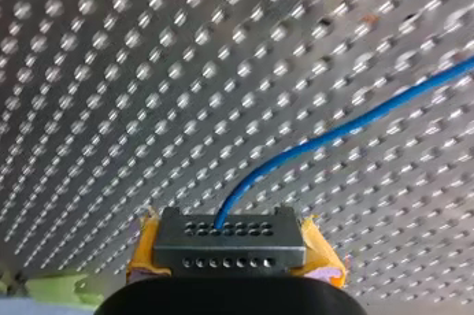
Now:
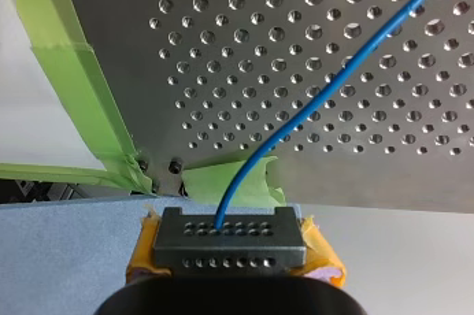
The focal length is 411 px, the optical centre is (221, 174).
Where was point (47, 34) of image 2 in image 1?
out of view
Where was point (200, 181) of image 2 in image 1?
[38, 290]
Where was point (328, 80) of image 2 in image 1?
[96, 231]
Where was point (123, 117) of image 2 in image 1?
out of view
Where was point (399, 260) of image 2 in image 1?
out of view
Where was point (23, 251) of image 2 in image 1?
out of view
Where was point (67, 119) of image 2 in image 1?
out of view
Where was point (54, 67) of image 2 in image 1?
out of view
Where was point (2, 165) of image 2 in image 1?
out of view
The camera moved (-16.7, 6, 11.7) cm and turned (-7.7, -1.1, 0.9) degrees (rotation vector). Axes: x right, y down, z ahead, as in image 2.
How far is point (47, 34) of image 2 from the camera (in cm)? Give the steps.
Match in image 1: out of view, so can't triangulate
Estimated depth ≈ 26.5 cm
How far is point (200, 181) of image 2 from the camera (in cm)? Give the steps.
Match in image 1: (38, 290)
Lens distortion: small
With the camera's turn undone = (38, 290) rotated by (7.7, 1.1, -0.9) degrees = (54, 234)
Parallax in x = 54 - 200 = -146 px
Pixels from centre = 54 - 221 = -167 px
Depth = (focal length * move right - pixels from centre * move ahead) / parallax = (411 * (-16.7) - (-167) * 11.7) / (-146) = (-6863.7 - (-1953.9)) / (-146) = -4909.8 / (-146) = 33.6 cm
